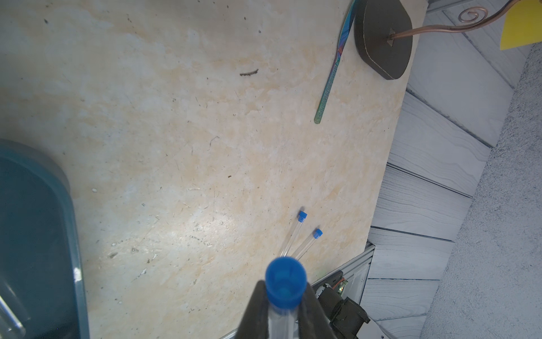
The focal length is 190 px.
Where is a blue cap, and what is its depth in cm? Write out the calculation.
Pixel: (288, 288)
Endpoints: (265, 283), (306, 283)
Apparent size = 306 - 265 = 41 px
True size ≈ 1.6 cm
Depth = focal length · true size / apparent size = 190 · 1.6 / 41 = 7.4 cm
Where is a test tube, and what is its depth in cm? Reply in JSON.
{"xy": [317, 232], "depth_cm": 45.7}
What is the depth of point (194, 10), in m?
0.204
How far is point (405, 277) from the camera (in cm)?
66.8
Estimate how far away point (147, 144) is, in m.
0.212
